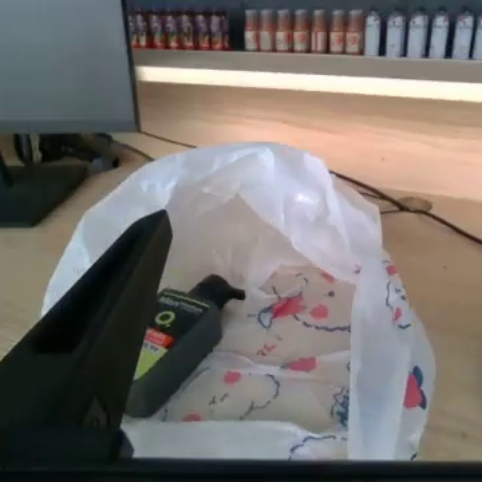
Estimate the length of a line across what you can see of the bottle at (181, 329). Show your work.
Physical span ≈ 13.5 cm
Edge pixels: (132, 415), (213, 275)
Span in the image = √((213 - 132)² + (415 - 275)²) = 162 px
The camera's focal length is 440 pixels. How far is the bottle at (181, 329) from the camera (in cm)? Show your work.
Depth = focal length · physical span / span in the image = 440 · 13.5 / 162 = 36.7 cm
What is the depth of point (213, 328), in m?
0.371
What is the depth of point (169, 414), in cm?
33.1
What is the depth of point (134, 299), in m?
0.095
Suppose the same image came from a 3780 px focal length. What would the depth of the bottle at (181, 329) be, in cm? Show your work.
Depth = focal length · physical span / span in the image = 3780 · 13.5 / 162 = 315.0 cm
